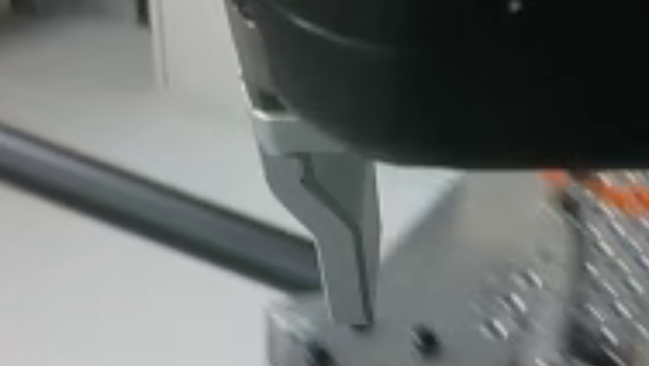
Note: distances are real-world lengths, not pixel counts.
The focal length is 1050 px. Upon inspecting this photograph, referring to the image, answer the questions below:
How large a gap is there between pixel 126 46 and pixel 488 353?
192.2 centimetres

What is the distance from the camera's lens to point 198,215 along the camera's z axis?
523 millimetres

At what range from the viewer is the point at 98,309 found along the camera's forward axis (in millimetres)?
1531

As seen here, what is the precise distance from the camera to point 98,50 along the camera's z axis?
221.5 centimetres

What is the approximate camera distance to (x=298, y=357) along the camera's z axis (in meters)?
0.393

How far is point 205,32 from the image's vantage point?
6.311 feet

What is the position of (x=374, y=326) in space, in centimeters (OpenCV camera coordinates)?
(1.9, 5.6, 40.9)

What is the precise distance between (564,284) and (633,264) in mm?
39

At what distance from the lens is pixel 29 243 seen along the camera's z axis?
5.447 feet

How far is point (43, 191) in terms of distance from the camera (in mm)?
562

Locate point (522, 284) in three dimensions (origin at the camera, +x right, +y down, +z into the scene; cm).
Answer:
(8.3, 4.3, 43.6)

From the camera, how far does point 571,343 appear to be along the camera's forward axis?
40.4 centimetres

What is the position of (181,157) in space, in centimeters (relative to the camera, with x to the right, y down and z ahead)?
(-24.4, -4.3, 187.3)

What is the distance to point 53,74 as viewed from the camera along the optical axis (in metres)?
2.118
